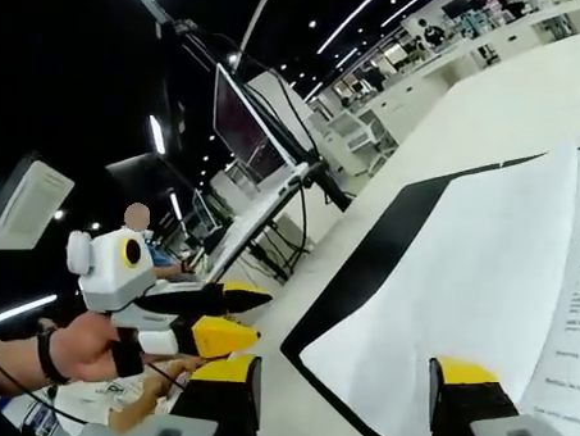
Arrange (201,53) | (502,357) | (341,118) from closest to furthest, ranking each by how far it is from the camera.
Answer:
(502,357), (201,53), (341,118)

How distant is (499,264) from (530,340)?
74 millimetres

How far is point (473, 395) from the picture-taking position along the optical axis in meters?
0.058

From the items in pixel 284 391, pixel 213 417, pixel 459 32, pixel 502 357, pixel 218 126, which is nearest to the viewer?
pixel 213 417

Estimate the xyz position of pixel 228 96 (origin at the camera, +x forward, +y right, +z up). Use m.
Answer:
(0.472, -0.124, 0.230)

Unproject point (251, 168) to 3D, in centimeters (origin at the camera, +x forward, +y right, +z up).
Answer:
(68.4, -10.0, 12.6)

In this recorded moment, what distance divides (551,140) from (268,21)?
171.70 inches

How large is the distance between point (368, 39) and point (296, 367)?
5.943m

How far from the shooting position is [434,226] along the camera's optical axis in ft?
0.875

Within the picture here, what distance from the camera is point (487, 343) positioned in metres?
0.117

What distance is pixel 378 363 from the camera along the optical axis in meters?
0.180

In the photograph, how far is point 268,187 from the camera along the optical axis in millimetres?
576

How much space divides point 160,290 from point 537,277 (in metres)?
0.319

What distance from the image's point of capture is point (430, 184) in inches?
13.97

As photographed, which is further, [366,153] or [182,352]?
[366,153]

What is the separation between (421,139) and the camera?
22.21 inches

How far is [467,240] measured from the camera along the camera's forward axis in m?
0.205

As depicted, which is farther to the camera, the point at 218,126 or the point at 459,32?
the point at 459,32

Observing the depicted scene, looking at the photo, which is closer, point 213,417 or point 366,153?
point 213,417

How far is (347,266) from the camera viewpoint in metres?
0.360

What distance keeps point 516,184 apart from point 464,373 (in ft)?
0.737

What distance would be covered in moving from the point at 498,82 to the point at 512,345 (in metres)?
0.694

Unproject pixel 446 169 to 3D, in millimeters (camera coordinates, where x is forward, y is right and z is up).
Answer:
(351, 228, 77)
